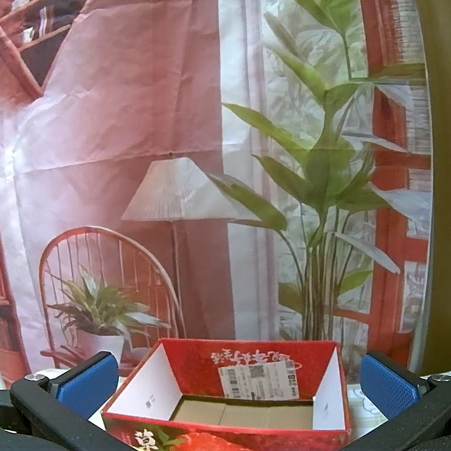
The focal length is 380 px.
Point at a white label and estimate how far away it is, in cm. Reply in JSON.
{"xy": [271, 380], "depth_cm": 61.4}
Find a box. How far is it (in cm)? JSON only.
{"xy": [196, 396], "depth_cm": 65.2}
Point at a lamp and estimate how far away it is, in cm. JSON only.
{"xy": [174, 191], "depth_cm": 70.9}
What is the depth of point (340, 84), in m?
0.600
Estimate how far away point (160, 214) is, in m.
0.728
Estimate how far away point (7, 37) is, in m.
0.722
